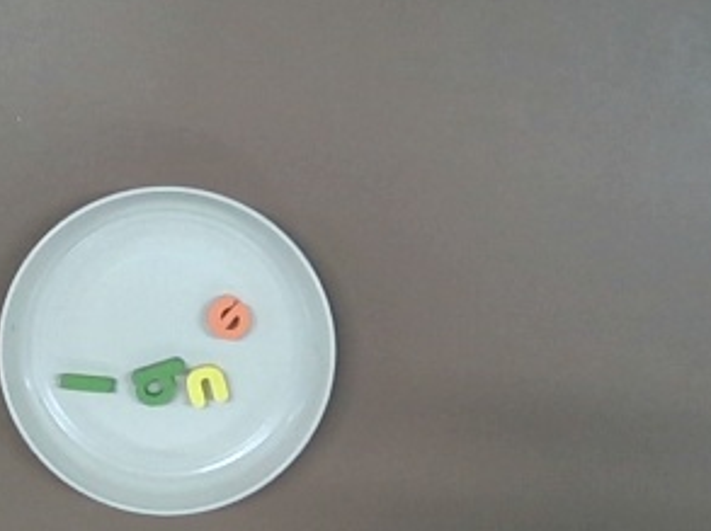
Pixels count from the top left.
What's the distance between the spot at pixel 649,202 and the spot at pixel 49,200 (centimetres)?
They're about 36.1 cm apart.

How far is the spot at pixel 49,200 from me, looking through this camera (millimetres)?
Close to 545 mm.

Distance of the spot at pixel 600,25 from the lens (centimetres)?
Maybe 57.9 cm.

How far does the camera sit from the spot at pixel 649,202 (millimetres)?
It's 597 mm away.

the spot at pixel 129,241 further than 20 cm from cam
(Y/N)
Y

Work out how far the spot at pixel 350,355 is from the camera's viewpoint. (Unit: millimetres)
Somewhere near 583 mm.

